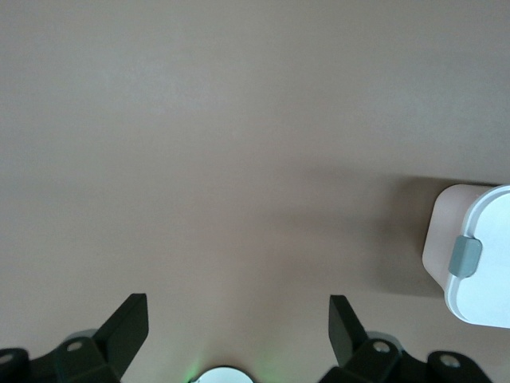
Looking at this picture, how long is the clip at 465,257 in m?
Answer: 0.067 metres
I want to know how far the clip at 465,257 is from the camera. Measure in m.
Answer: 0.473 metres
